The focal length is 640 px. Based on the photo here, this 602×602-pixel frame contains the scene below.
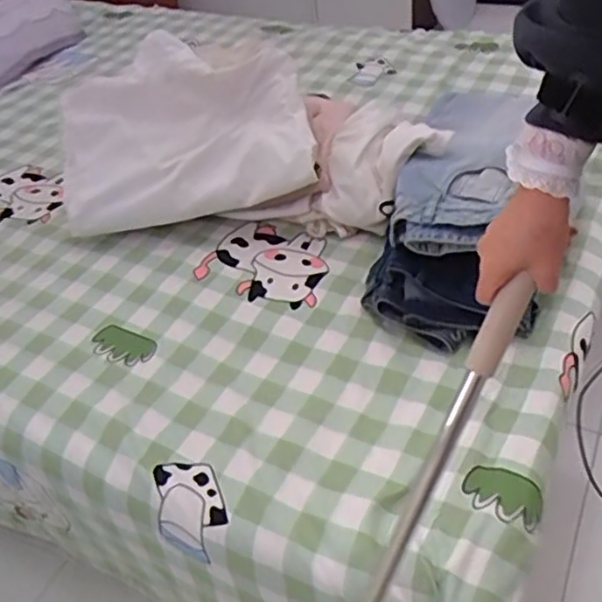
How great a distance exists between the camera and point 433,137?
1.006 meters

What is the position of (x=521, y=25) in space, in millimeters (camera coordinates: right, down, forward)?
(163, -203, 470)

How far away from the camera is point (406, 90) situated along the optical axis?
1592mm

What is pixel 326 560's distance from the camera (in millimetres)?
716

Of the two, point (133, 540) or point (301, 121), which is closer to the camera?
point (133, 540)

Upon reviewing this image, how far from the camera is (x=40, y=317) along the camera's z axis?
1056 millimetres

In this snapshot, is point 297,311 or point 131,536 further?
point 297,311

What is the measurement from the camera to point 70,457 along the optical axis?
86.6 centimetres

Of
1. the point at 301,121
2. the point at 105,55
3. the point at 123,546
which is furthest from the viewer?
the point at 105,55

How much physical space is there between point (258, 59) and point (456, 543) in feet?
2.819

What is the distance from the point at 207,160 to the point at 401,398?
56.3cm

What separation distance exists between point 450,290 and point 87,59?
1.673m

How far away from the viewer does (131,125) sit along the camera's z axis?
44.28 inches

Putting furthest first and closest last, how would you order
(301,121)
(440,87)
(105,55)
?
(105,55), (440,87), (301,121)

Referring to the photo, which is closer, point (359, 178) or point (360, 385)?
point (360, 385)

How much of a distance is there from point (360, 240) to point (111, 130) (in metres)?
0.485

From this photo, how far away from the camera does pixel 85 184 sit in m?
1.164

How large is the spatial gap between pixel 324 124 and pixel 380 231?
0.928ft

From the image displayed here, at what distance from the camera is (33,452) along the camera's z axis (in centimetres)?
88.5

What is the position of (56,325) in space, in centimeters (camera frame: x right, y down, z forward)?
(-40.0, 3.9, 104.3)

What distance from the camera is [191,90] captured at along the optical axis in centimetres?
112.8

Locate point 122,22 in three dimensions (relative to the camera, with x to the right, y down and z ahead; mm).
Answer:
(-640, -1002, 2295)

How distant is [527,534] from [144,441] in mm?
487
